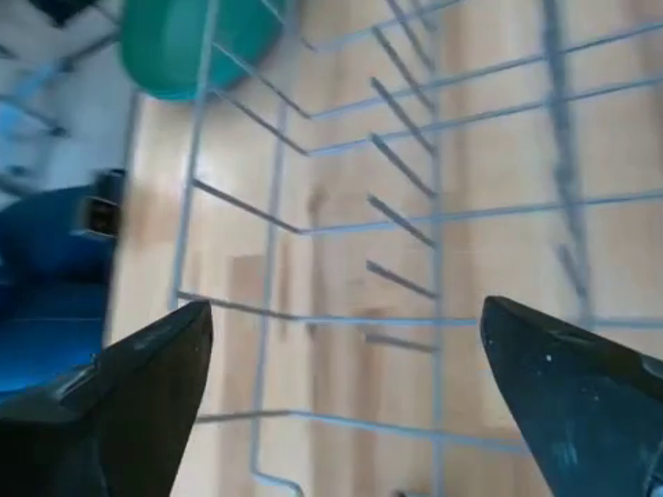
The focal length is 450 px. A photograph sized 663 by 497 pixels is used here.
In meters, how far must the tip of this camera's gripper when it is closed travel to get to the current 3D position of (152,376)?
0.047

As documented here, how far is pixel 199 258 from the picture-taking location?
0.455m

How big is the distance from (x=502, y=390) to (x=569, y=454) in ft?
0.064

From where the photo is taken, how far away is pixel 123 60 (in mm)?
546

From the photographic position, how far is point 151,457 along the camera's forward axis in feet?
0.258

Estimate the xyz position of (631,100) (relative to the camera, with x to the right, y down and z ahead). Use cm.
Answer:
(19.1, -9.5, 29.9)

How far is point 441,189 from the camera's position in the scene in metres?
0.349

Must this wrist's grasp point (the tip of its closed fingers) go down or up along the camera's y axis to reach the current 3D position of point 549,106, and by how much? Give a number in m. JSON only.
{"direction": "up", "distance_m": 0.116}

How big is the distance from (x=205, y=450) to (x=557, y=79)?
0.408m

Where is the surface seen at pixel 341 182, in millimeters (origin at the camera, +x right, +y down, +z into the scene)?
(8, -58, 394)

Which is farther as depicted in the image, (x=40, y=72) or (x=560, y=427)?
(x=40, y=72)

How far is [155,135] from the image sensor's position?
21.60 inches

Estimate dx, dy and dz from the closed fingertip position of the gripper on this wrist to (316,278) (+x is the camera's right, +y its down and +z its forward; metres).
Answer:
(-0.015, 0.008, 0.275)

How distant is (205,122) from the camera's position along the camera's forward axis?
1.659ft

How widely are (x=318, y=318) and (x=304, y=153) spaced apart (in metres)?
0.153

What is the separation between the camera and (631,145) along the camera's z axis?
0.292m

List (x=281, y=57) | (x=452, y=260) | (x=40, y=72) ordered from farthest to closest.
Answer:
(x=40, y=72)
(x=281, y=57)
(x=452, y=260)

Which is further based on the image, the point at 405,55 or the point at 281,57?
the point at 281,57

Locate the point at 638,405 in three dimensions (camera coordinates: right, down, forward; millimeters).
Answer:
(43, 22, 66)

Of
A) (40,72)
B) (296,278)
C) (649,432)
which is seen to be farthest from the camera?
(40,72)

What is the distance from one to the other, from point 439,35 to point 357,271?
0.211 m

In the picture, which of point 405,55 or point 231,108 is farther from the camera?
point 231,108

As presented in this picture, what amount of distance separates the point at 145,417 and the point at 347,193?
325mm

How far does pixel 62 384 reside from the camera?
64 millimetres

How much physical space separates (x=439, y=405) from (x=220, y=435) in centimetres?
19.6

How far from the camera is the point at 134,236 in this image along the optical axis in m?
0.519

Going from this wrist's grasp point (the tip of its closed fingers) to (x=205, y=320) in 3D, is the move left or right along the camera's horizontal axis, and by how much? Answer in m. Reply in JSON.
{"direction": "left", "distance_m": 0.033}
